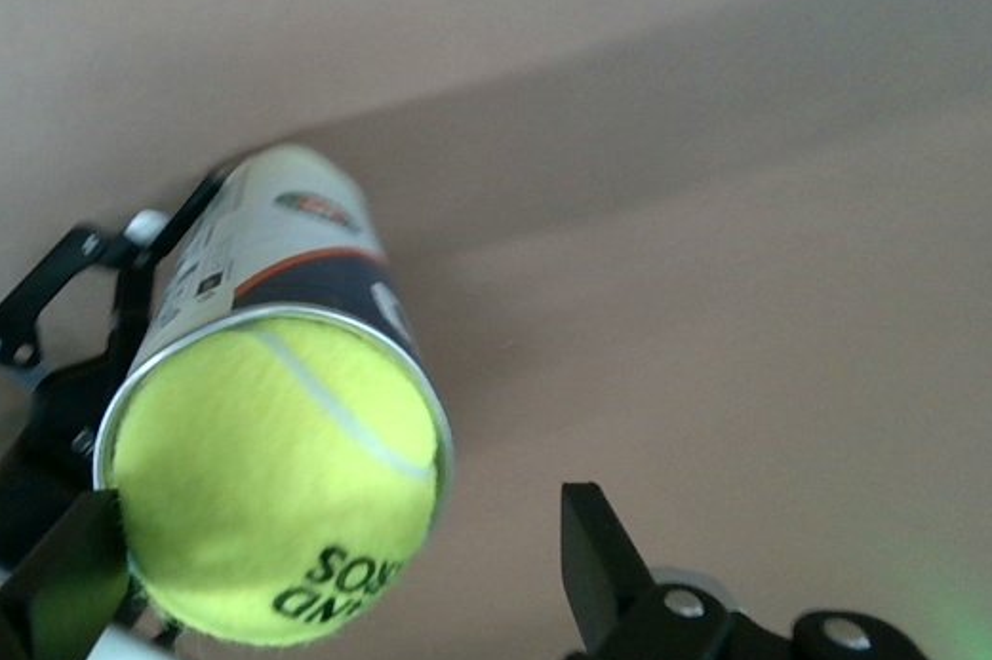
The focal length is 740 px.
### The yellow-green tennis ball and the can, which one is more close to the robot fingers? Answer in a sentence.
The yellow-green tennis ball is nearer.

